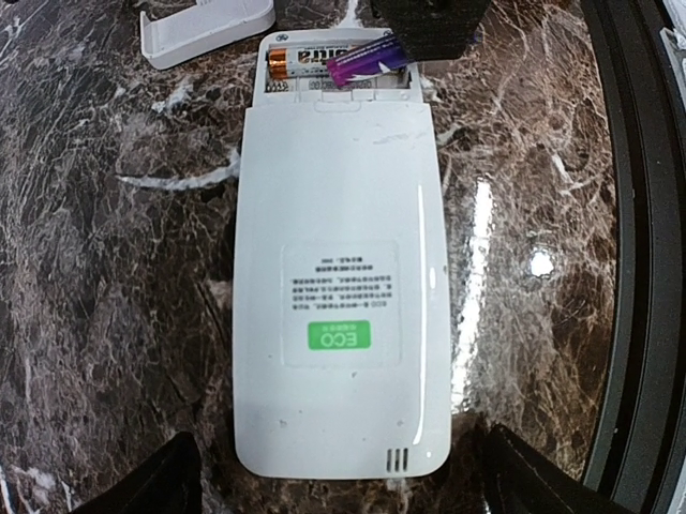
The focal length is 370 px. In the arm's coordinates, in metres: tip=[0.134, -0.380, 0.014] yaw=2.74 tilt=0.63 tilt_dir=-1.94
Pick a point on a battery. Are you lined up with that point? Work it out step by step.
Battery: pixel (298, 61)
Spot straight below the gripper: (342, 453)
Offset right in the image ≈ -0.012 m
Offset up in the image ≈ 0.118 m
Image right, in the arm's axes = (cos(yaw), sin(yaw)) = (cos(2.74), sin(2.74)) = (-0.920, 0.391)
Image up, in the arm's axes = (-sin(yaw), cos(yaw)) = (-0.391, -0.920)
Move = offset right × image right + offset up × image up = -0.012 × (-0.920, 0.391) + 0.118 × (-0.391, -0.920) = (-0.035, -0.113) m
New position = tip + move = (0.134, -0.380) + (-0.035, -0.113) = (0.099, -0.493) m
Length of the move = √((-0.035)² + (-0.113)²) = 0.118 m
Lined up (within 0.02 m)? 0.118 ≥ 0.02, so no
